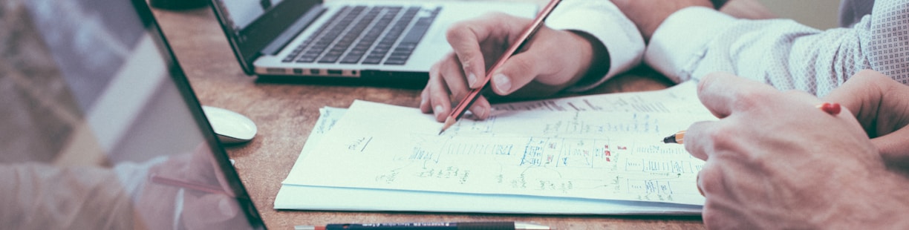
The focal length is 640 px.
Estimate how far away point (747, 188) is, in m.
0.319
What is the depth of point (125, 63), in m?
0.301
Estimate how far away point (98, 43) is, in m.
0.314
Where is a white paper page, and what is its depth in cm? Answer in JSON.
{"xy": [507, 156], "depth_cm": 41.3}
